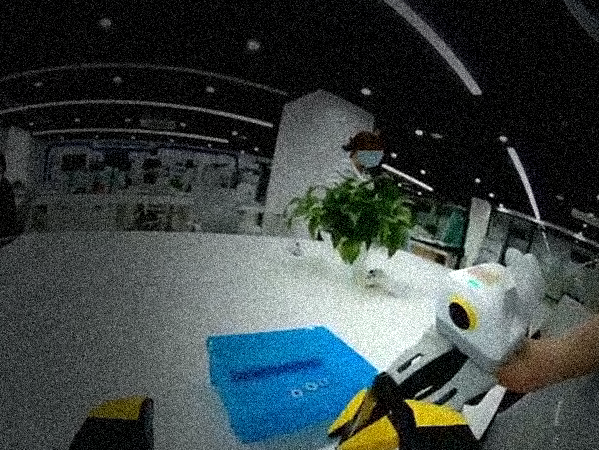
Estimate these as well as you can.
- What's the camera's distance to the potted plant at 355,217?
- approximately 69.6 centimetres
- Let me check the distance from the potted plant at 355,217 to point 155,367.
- approximately 58.3 centimetres
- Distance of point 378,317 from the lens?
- approximately 54.4 centimetres
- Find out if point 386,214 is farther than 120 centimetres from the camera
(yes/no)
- no
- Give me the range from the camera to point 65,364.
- approximately 19.0 centimetres
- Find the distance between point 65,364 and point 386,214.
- approximately 78.9 centimetres
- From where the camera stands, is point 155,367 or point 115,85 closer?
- point 155,367
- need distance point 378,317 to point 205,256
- approximately 53.1 centimetres
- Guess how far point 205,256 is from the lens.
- approximately 77.6 centimetres
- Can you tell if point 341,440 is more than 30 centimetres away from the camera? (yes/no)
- no
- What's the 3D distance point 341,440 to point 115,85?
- approximately 522.8 centimetres
